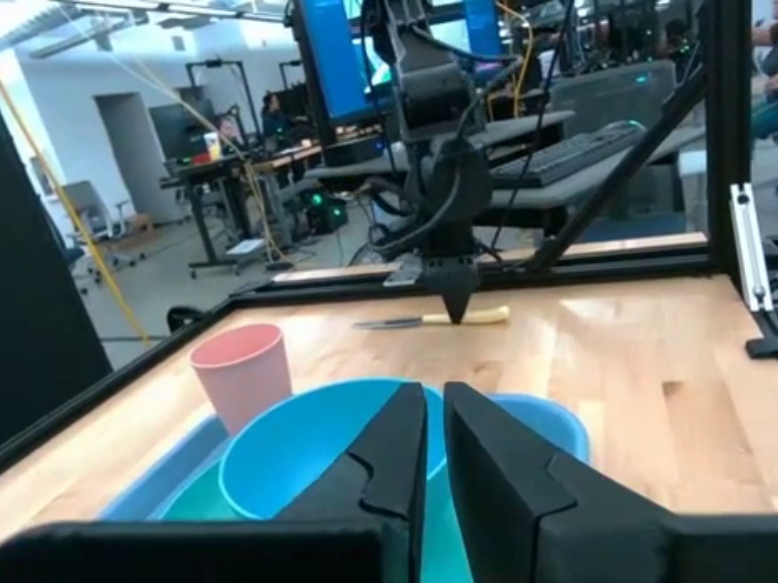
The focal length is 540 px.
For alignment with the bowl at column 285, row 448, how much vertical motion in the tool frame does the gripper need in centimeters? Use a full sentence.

In the wrist camera image, the vertical offset of the bowl at column 285, row 448 from the gripper's pointing line is 16.8 centimetres down.

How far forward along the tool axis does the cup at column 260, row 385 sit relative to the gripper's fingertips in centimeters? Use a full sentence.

Only counting the approach direction, the cup at column 260, row 385 is forward of the fingertip plane by 29.5 centimetres.

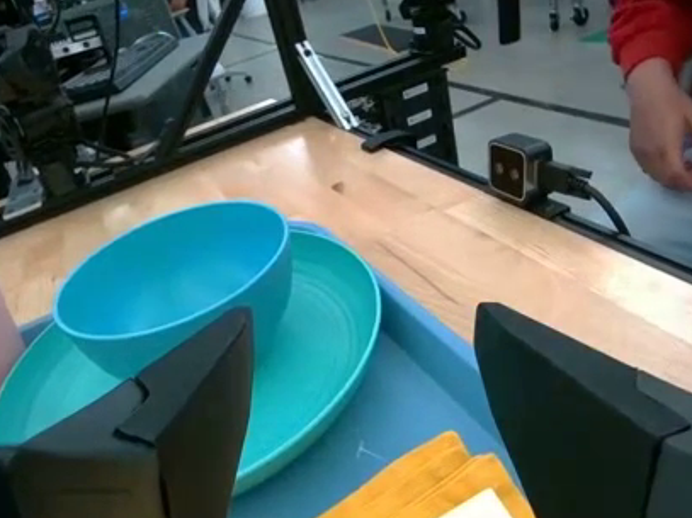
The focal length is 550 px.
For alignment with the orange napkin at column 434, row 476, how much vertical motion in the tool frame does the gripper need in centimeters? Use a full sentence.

In the wrist camera image, the vertical offset of the orange napkin at column 434, row 476 from the gripper's pointing line is 12.9 centimetres down.

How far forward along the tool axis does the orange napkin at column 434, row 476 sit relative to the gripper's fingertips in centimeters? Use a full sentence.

Only counting the approach direction, the orange napkin at column 434, row 476 is forward of the fingertip plane by 9.1 centimetres.

